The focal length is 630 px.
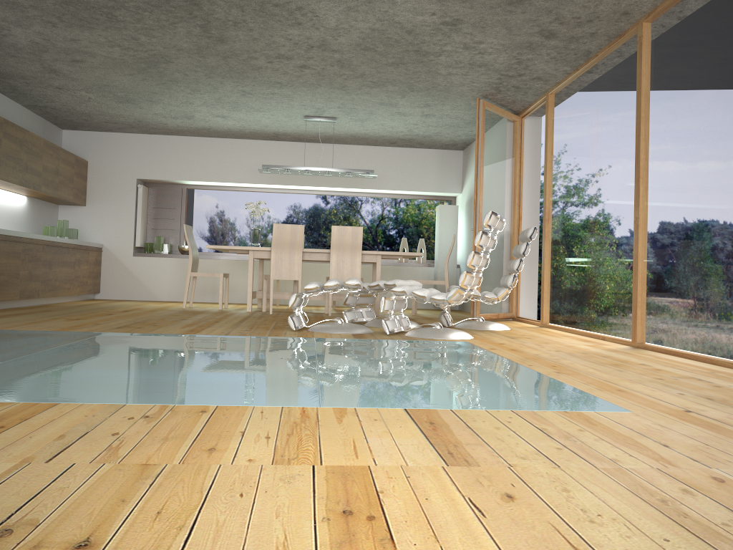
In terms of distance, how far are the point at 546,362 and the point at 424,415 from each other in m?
1.71

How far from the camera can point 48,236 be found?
24.0 ft

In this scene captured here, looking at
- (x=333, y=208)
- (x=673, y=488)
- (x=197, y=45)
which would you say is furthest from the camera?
(x=333, y=208)

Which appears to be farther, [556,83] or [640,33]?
[556,83]

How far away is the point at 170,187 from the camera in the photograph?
31.9ft

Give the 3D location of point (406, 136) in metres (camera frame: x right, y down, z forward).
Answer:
(0.57, -1.68, 8.93)

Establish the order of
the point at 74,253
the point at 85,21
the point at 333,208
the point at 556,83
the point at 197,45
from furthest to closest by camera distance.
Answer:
the point at 333,208 → the point at 74,253 → the point at 556,83 → the point at 197,45 → the point at 85,21

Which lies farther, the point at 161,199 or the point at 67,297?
the point at 161,199

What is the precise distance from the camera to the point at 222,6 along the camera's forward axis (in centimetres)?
479

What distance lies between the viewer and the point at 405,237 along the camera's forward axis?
397 inches

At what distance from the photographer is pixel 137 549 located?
3.31 feet

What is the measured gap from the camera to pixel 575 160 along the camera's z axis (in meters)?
5.92

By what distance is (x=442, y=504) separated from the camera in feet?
4.13

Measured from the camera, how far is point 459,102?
712cm

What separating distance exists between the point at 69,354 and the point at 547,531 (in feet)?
9.13

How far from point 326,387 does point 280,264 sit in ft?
15.5

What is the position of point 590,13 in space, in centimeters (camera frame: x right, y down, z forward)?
(166, -179, 470)

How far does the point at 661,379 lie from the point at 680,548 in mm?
2172

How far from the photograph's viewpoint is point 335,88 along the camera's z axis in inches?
267

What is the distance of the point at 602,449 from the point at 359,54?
467 centimetres

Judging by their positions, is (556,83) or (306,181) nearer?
(556,83)

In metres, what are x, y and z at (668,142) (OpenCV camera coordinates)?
(2.08, -0.78, 4.36)

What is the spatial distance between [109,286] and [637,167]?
742 cm
